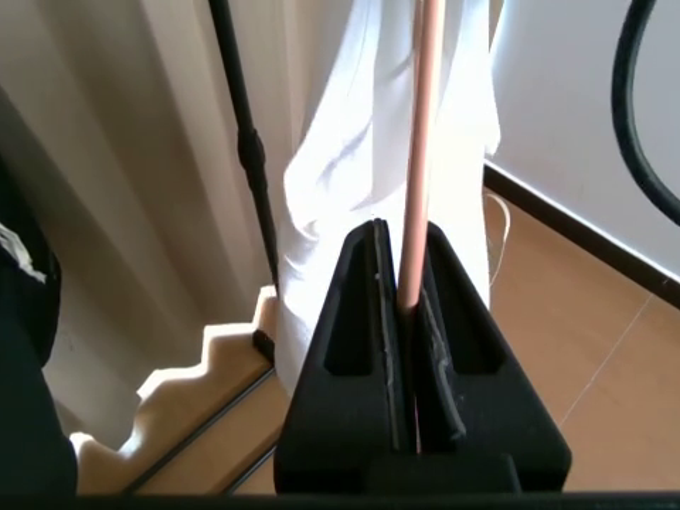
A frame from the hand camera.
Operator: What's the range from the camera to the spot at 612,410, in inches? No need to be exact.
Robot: 46 in
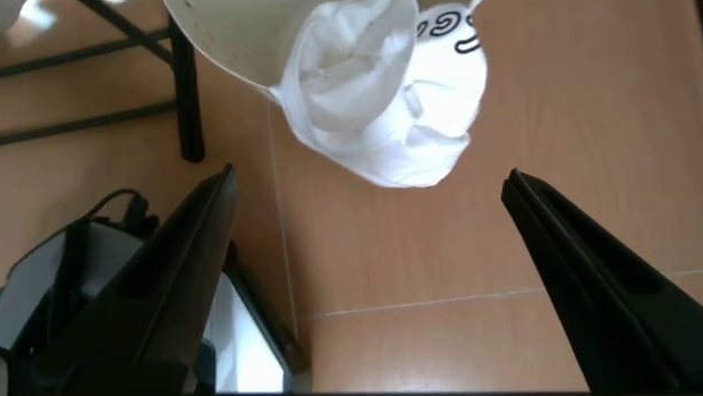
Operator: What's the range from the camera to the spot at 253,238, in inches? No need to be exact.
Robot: 28 in
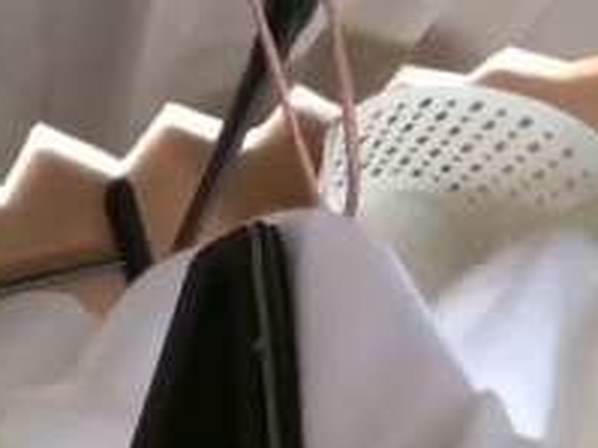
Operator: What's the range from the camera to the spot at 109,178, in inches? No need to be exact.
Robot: 56 in
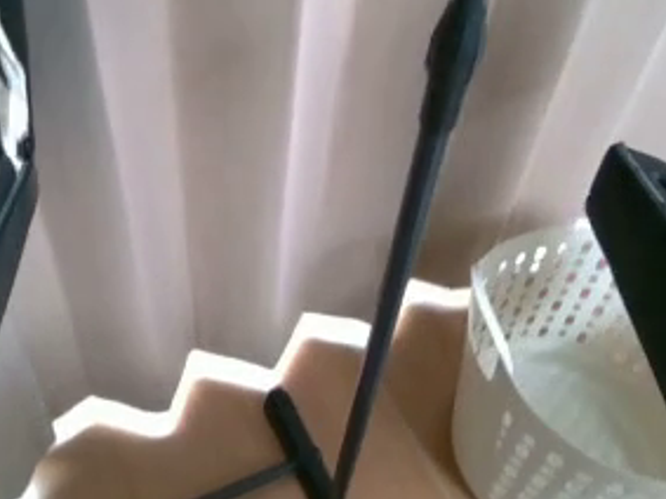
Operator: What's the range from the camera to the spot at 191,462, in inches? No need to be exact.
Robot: 44 in
